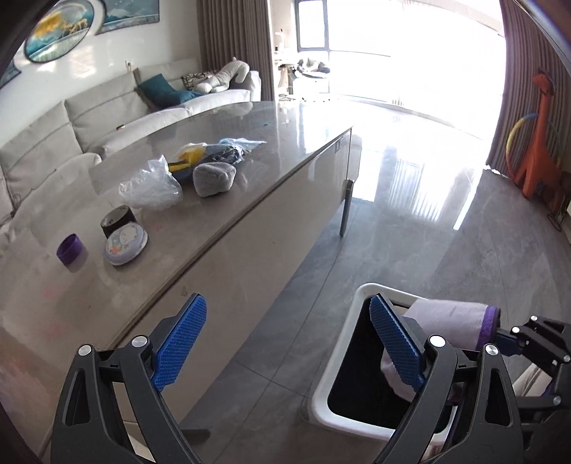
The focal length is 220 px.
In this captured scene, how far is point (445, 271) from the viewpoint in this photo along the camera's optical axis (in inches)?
24.48

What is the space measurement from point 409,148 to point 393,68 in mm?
2156

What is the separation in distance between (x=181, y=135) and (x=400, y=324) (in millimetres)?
665

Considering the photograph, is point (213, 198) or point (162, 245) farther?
point (213, 198)

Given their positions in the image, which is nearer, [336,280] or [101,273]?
[101,273]

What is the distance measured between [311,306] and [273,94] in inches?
88.62

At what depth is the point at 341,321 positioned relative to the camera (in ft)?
1.787

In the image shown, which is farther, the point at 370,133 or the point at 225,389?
the point at 370,133

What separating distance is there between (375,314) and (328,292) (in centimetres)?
53.2

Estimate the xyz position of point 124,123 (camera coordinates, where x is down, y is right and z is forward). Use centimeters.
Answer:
(-94.9, -132.0, 123.8)

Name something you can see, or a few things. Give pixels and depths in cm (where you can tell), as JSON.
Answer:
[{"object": "clear plastic bag", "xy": [150, 189]}, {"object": "purple cap", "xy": [70, 249]}, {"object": "black roll", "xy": [116, 220], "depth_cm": 21.0}, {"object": "grey table", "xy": [250, 200], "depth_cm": 25.0}, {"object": "round tin", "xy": [126, 243], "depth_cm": 18.6}, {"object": "white-rimmed bin", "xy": [339, 350], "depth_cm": 23.7}]

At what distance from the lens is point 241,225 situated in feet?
0.813

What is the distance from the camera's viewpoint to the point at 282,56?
8.102ft

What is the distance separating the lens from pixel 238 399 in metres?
0.404

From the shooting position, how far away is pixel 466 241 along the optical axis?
72.1cm

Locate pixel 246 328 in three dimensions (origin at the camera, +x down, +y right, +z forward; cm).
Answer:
(15.6, -7.0, 35.7)

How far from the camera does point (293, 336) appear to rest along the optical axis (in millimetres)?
524

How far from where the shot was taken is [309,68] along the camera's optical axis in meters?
2.595
